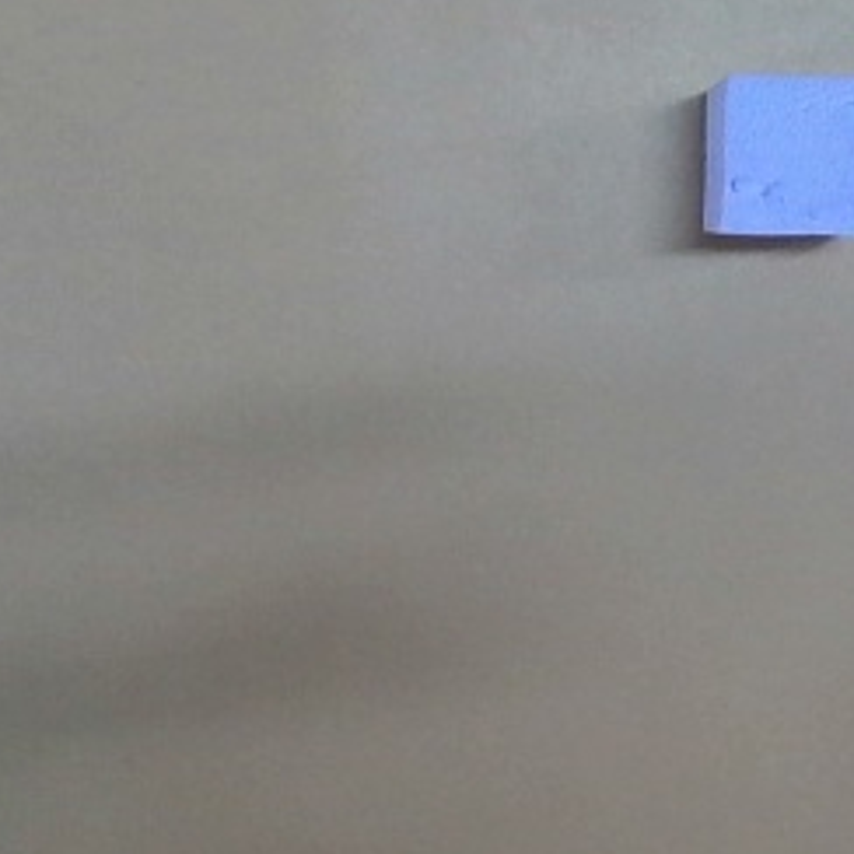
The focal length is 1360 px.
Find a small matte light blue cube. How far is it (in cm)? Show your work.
Position in the image: (796, 145)
Edge pixels: (792, 237), (797, 79)
Size in the image = sqrt((797 - 792)^2 + (237 - 79)^2) = 158 px
Physical size: about 5.8 cm
Depth = focal length * physical size / size in the image = 1360 * 5.8 / 158 = 49.9 cm
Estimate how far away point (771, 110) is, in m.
0.507
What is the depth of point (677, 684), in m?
0.600
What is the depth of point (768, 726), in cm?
60.2
